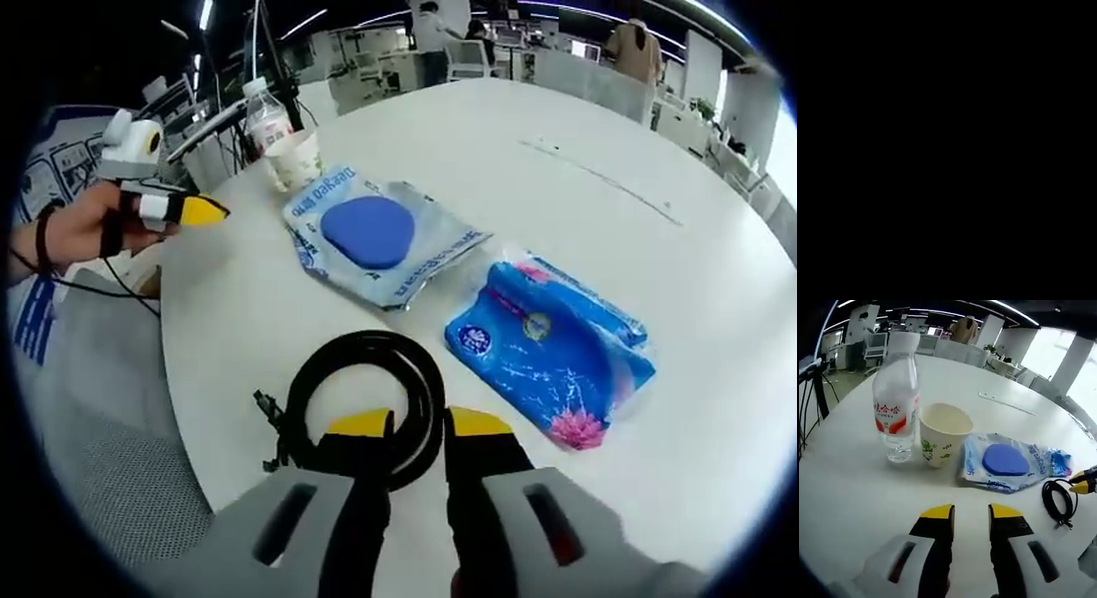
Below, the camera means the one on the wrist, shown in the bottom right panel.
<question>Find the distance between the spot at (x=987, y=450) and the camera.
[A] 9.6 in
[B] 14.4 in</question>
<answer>A</answer>
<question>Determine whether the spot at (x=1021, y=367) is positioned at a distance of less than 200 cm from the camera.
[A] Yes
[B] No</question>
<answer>B</answer>
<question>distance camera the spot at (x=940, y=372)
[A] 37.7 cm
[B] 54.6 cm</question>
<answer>B</answer>
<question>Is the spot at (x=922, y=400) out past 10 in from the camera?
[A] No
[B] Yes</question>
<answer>B</answer>
